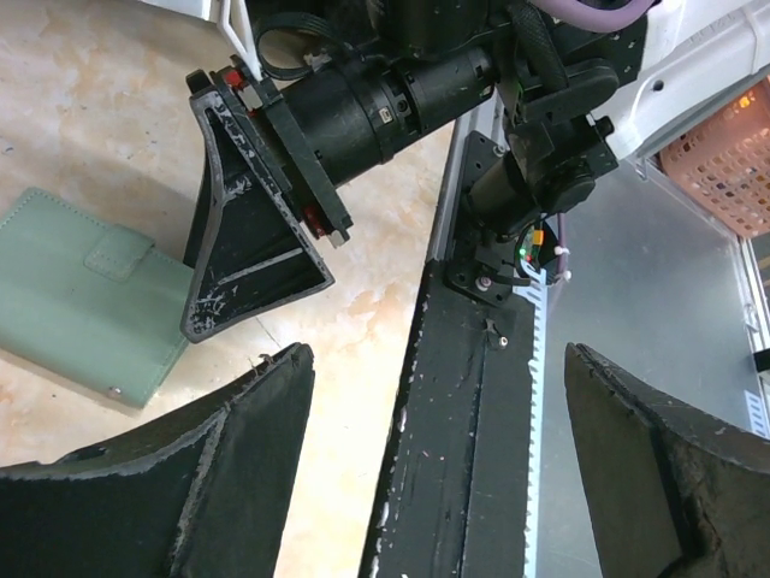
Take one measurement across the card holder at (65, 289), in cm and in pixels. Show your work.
Physical size ≈ 7.9 cm
Edge pixels: (37, 364), (103, 221)
Size in the image = √((103 − 37)² + (364 − 221)²) = 157 px
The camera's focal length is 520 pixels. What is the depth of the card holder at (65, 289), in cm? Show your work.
Distance from the camera = focal length × physical size ÷ size in the image = 520 × 7.9 ÷ 157 = 26.2 cm
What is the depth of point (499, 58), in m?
0.265
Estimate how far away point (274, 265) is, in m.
0.251
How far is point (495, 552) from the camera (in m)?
0.356
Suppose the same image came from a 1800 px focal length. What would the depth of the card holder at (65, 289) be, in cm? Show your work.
Distance from the camera = focal length × physical size ÷ size in the image = 1800 × 7.9 ÷ 157 = 90.6 cm
